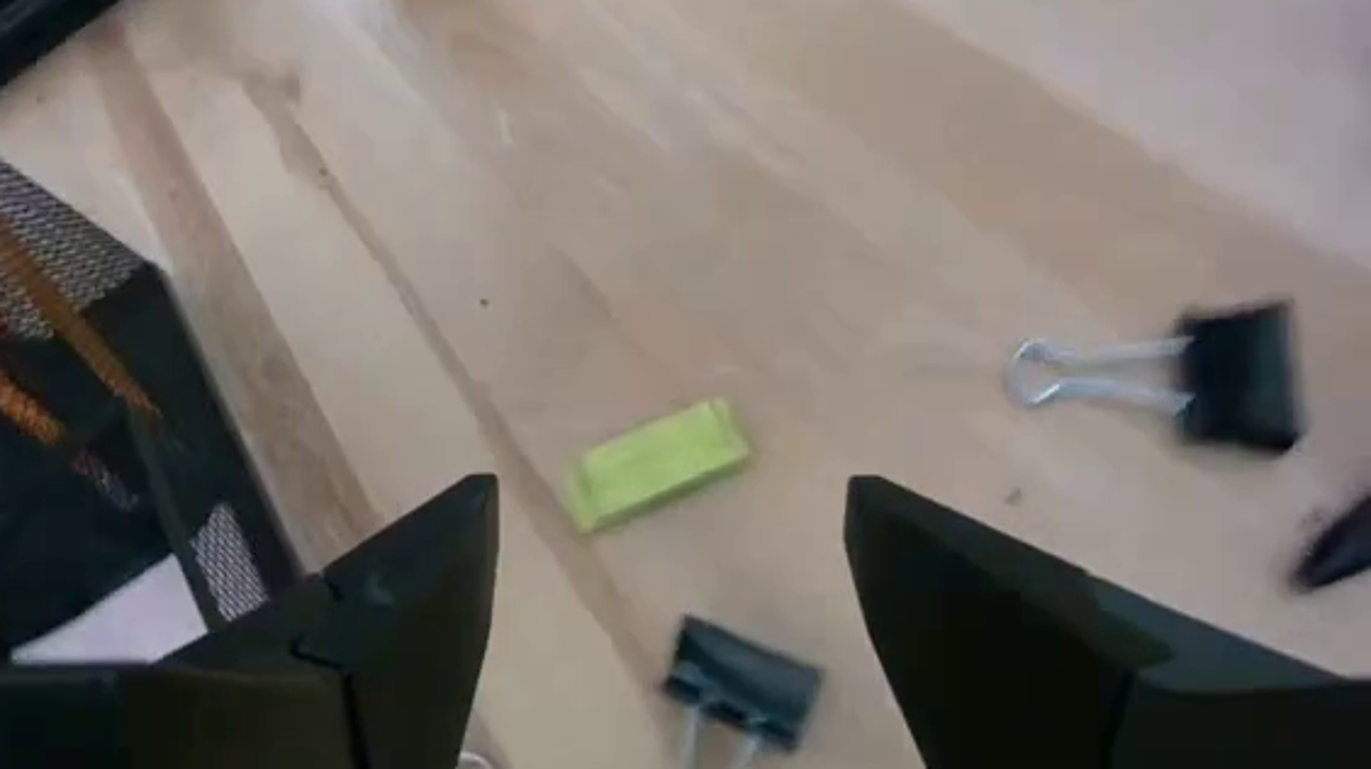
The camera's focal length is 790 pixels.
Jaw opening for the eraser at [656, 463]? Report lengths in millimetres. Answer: Maybe 21 millimetres.
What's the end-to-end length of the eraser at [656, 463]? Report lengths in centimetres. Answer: 5.2 centimetres or so.
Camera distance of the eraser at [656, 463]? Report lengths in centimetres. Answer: I'd estimate 20.9 centimetres.
